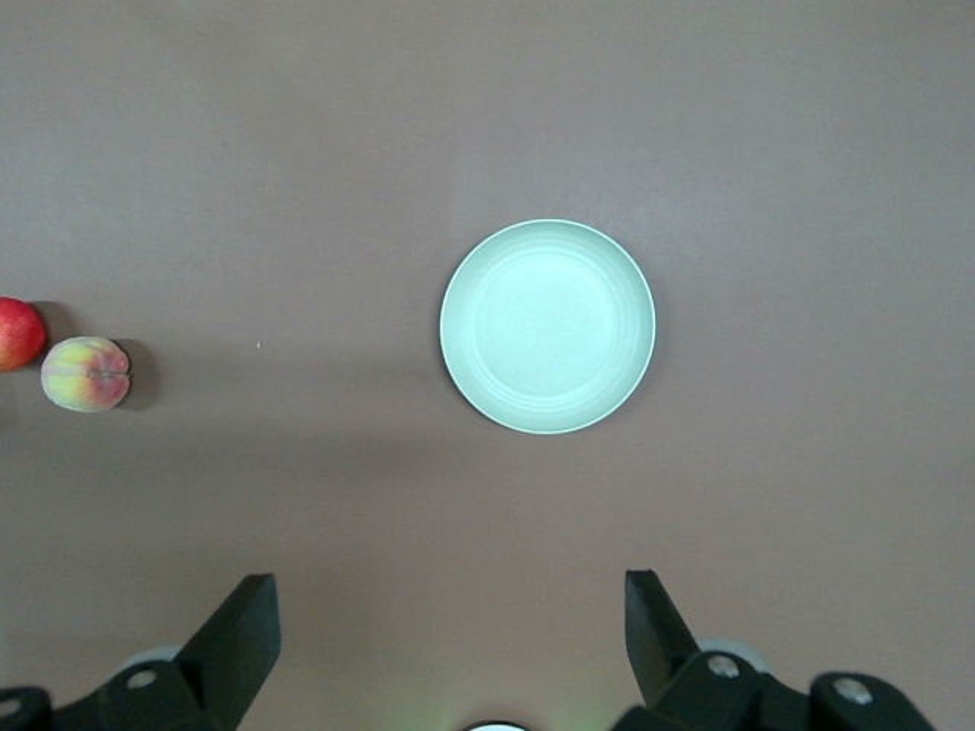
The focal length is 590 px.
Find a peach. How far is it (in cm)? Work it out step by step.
Pixel: (86, 369)
Endpoints: (85, 337), (85, 411)
Span in the image = 411 − 337 = 74 px
Actual span ≈ 7.7 cm
Depth = focal length × actual span ÷ span in the image = 590 × 7.7 ÷ 74 = 61.4 cm
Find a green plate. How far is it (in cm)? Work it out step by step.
Pixel: (546, 316)
Endpoints: (441, 326), (654, 326)
Span in the image = 654 − 441 = 213 px
Actual span ≈ 22.1 cm
Depth = focal length × actual span ÷ span in the image = 590 × 22.1 ÷ 213 = 61.2 cm
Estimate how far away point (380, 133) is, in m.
0.608
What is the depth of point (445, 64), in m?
0.596
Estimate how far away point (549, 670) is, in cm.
69.3
